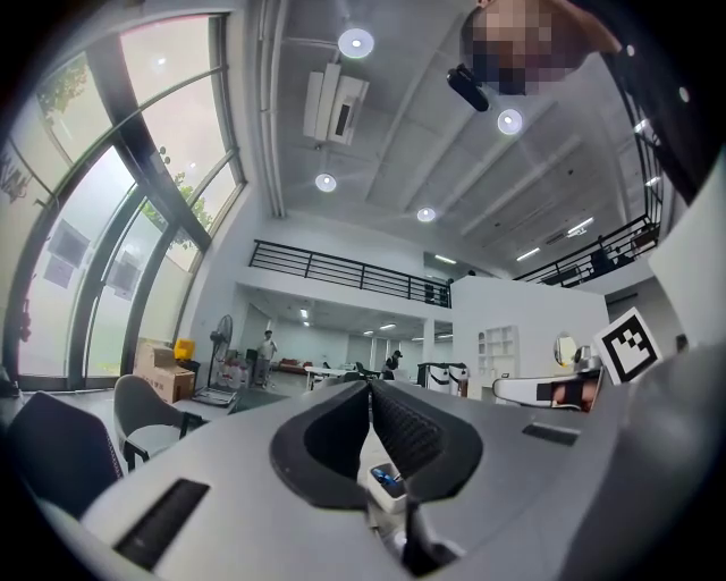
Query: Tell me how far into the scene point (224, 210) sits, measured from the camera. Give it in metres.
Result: 2.87
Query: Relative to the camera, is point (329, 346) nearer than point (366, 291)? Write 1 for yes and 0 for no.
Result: 0
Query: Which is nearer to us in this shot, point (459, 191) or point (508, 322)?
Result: point (508, 322)
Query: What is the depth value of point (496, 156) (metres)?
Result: 3.24
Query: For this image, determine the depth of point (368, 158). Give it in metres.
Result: 4.03
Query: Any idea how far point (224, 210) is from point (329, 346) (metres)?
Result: 6.73
